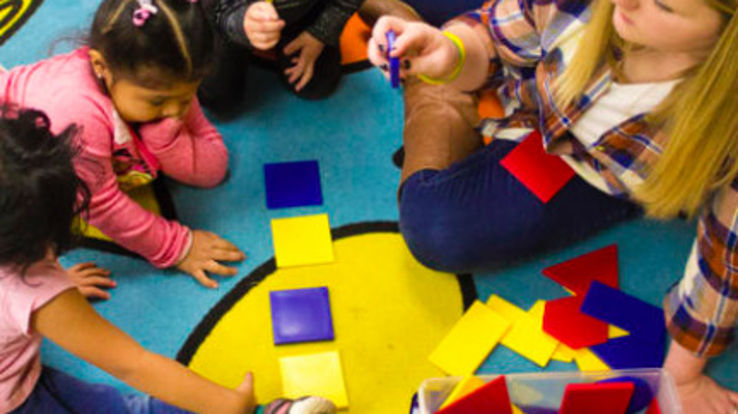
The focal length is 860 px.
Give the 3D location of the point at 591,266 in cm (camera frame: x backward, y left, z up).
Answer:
(-133, -34, -9)

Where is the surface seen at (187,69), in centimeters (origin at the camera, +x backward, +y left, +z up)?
(-104, 22, 17)

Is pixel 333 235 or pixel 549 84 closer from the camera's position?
pixel 549 84

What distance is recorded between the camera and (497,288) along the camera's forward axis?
4.33 feet

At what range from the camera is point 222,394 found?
107 centimetres

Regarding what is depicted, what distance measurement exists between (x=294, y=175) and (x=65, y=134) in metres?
0.51

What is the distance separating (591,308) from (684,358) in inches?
5.9

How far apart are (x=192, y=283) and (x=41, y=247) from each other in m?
0.44

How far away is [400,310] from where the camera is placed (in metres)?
1.29

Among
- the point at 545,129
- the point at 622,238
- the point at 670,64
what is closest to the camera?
the point at 670,64

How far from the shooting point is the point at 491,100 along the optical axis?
1.47 meters

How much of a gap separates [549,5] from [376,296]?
0.49 meters

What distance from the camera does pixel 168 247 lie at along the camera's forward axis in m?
1.25

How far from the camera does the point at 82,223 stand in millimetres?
1310

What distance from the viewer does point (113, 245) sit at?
1316 mm

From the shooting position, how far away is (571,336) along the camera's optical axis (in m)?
1.27

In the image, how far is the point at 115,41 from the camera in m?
1.02

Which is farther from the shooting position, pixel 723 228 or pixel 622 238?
pixel 622 238

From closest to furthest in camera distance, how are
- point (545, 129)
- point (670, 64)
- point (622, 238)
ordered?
point (670, 64) → point (545, 129) → point (622, 238)

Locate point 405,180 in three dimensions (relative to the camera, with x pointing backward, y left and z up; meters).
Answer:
(-1.31, -0.05, 0.04)

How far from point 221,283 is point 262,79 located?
1.34 feet

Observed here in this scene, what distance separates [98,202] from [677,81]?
0.74m
